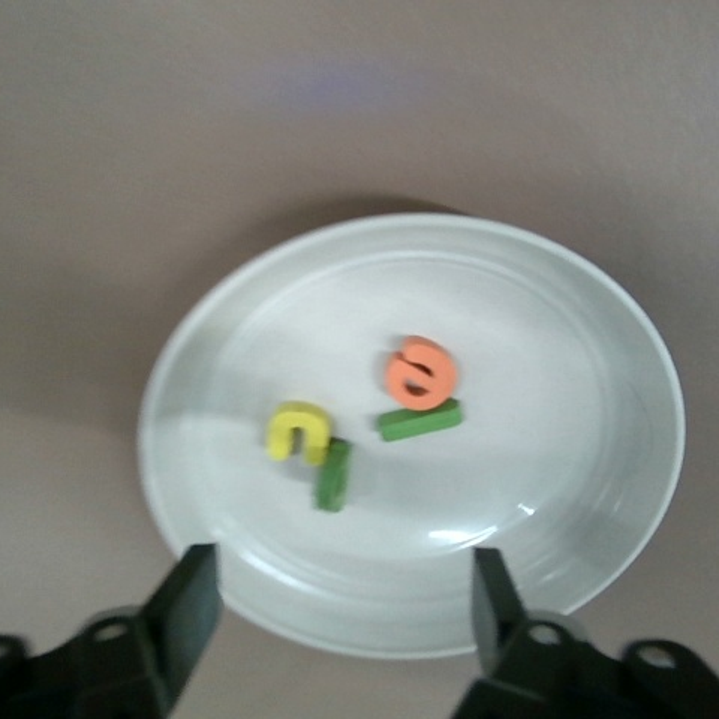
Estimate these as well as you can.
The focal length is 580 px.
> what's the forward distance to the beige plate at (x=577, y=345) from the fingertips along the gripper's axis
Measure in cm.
5 cm.
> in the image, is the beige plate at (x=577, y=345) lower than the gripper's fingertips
No.
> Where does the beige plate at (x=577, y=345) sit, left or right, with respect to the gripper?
Right.
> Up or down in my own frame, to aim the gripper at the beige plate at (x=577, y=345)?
Up.
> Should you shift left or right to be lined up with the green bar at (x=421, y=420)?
Right.
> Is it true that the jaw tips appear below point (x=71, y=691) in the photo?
No.
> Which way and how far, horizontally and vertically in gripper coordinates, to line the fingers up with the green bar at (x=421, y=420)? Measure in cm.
Right 2 cm / up 3 cm.
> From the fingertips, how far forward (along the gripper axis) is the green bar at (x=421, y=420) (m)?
0.06 m.
